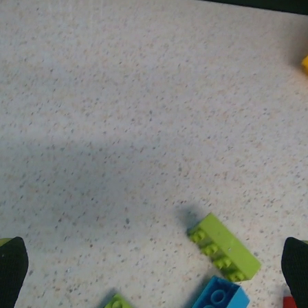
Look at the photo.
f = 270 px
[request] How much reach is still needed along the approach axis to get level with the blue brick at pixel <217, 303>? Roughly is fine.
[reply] 74 millimeters
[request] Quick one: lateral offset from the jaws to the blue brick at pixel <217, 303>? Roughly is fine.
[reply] right: 52 millimeters
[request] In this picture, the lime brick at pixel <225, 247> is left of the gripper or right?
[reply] right
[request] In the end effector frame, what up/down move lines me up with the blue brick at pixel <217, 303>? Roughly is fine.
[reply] down: 137 millimeters
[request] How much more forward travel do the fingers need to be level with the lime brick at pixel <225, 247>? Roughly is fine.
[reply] 109 millimeters
